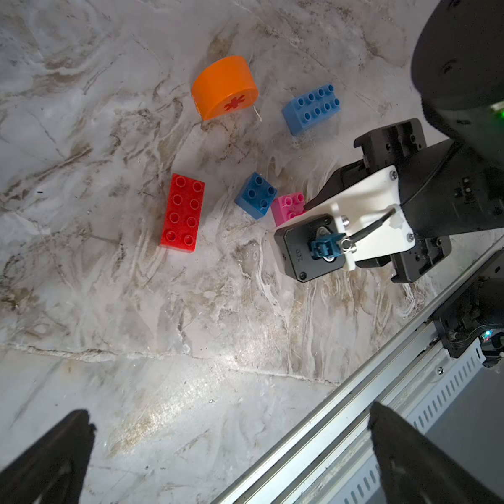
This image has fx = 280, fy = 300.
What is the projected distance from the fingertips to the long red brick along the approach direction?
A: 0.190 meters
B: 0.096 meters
A

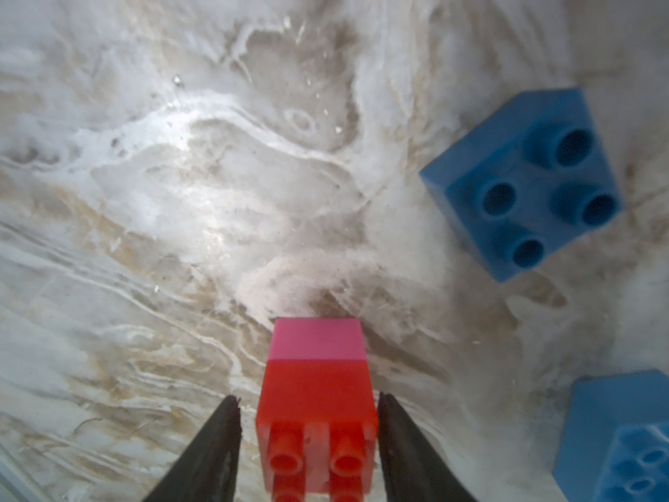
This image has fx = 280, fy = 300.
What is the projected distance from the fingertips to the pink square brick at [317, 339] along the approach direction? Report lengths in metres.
0.011 meters.

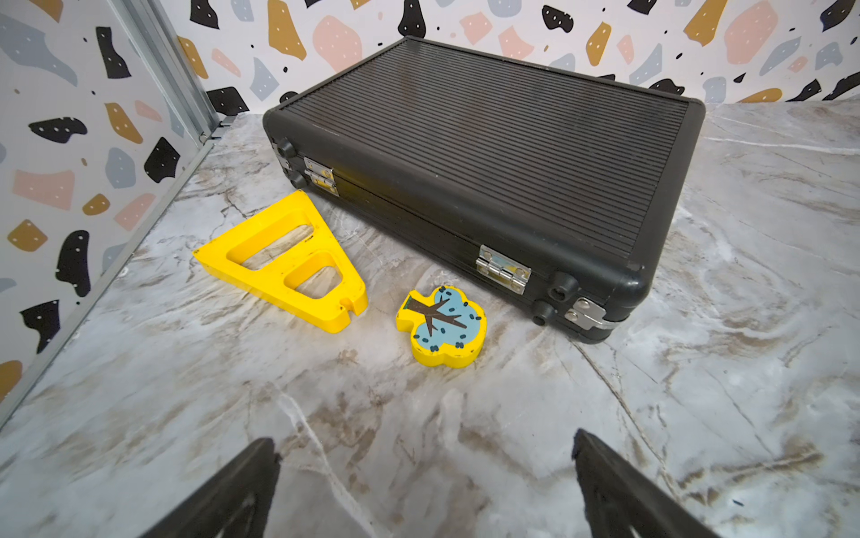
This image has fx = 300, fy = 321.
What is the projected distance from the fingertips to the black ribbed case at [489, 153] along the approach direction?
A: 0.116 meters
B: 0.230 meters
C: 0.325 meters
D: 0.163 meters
D

